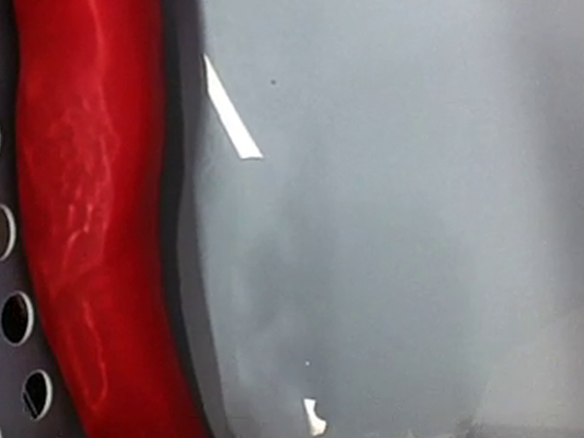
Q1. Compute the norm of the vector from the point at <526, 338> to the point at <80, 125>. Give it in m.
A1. 0.08 metres

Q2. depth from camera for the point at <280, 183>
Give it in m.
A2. 0.10 metres

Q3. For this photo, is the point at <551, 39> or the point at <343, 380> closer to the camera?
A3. the point at <551, 39>

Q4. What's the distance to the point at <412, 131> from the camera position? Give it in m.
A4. 0.09 metres

